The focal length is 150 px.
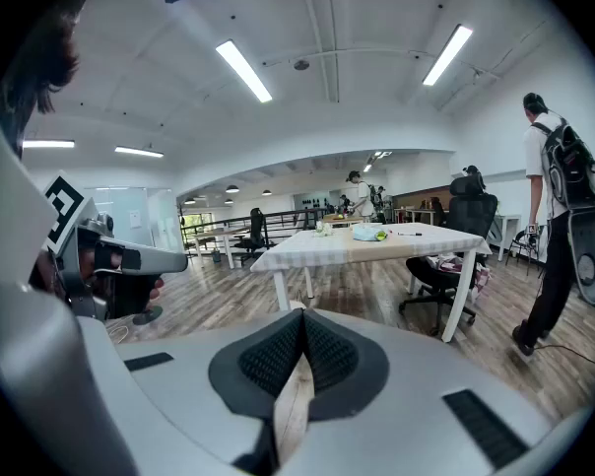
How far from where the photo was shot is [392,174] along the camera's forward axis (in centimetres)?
523.8

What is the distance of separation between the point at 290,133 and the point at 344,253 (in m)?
3.63

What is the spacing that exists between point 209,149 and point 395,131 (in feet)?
16.38

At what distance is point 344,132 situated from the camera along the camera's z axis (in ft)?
9.69

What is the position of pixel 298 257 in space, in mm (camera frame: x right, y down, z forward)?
(8, 108, 801)

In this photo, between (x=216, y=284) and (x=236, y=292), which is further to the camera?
(x=216, y=284)

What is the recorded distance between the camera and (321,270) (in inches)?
98.67

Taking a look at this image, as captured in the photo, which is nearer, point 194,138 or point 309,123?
point 309,123

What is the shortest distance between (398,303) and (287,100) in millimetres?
4579

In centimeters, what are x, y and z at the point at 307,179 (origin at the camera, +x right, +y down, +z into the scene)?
(40.7, -233.7, 570.9)

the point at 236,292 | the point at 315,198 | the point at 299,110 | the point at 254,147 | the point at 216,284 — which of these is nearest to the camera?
the point at 236,292

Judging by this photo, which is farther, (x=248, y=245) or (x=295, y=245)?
(x=248, y=245)

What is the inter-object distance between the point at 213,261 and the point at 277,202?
320.9 cm

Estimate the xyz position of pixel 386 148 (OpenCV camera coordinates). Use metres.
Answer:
(2.058, -2.091, 2.804)

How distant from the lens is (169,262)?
140mm

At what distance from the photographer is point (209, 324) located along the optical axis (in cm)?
136.7

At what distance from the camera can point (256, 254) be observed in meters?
3.73

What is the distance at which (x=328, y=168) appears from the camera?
5566 millimetres

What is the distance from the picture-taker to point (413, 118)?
2.39 metres

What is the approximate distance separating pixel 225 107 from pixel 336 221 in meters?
3.96

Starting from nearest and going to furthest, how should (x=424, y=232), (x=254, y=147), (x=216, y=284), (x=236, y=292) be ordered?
(x=424, y=232)
(x=236, y=292)
(x=216, y=284)
(x=254, y=147)

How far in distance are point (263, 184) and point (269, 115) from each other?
9.481 feet

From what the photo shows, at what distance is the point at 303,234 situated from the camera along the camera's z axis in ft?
4.52
